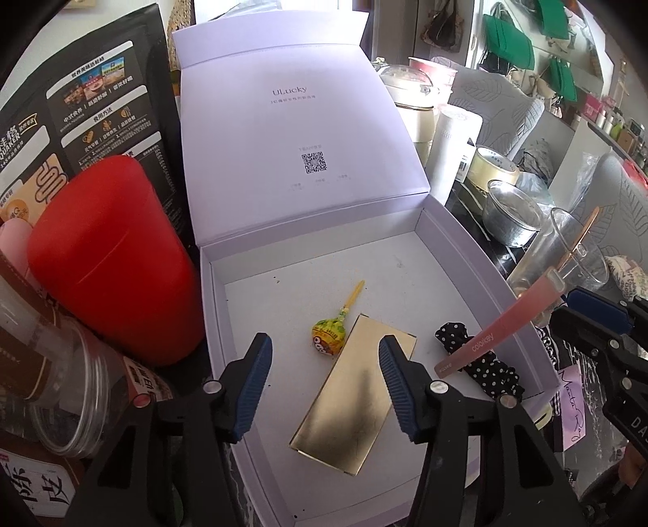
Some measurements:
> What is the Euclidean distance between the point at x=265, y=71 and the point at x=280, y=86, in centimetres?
approx 3.2 centimetres
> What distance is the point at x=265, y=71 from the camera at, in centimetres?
I'd estimate 19.2 centimetres.
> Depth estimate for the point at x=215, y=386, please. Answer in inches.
2.9 inches or so.
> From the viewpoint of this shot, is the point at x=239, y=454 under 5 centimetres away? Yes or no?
no
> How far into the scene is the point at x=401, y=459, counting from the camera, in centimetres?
13.9 centimetres.
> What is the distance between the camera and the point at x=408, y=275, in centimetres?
23.2 centimetres or so.
